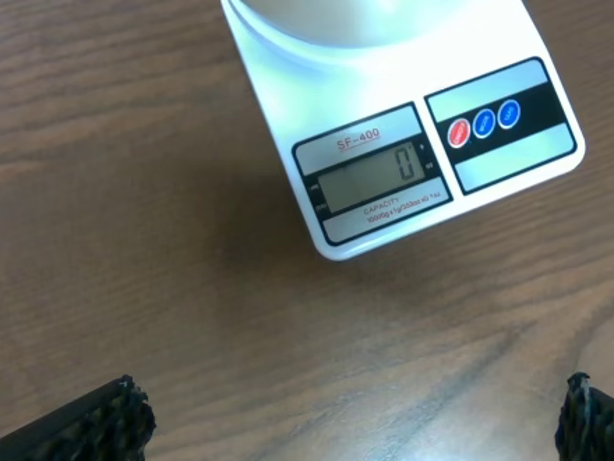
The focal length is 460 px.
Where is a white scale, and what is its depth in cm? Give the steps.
Pixel: (424, 125)
Edges: (273, 134), (537, 31)
Span in pixels = √((537 − 273)² + (134 − 31)²) = 283 px
Actual span ≈ 15.0 cm
Distance from the camera = focal length × actual span / span in pixels = 460 × 15.0 / 283 = 24.4 cm
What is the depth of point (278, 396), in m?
0.225
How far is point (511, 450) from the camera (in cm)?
22.2
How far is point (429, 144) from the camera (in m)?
0.231
